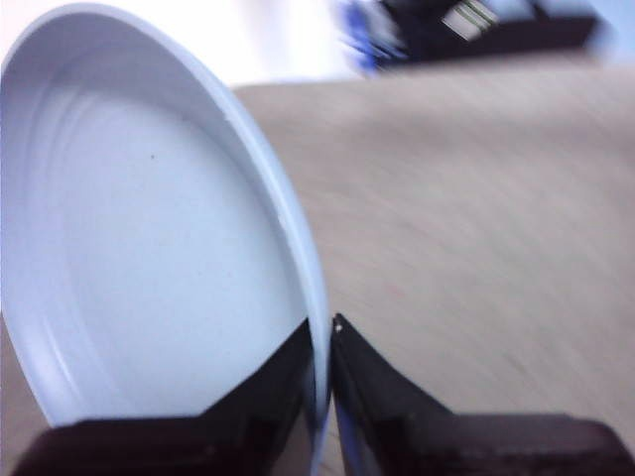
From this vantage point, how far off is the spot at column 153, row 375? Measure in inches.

7.4 inches

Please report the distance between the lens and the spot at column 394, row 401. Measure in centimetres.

8.3 centimetres

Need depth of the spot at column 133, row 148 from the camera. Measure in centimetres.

16.5 centimetres

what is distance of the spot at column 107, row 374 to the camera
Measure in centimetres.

20.1 centimetres

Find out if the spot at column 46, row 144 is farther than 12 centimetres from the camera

yes

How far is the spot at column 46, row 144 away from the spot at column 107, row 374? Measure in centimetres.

10.1 centimetres

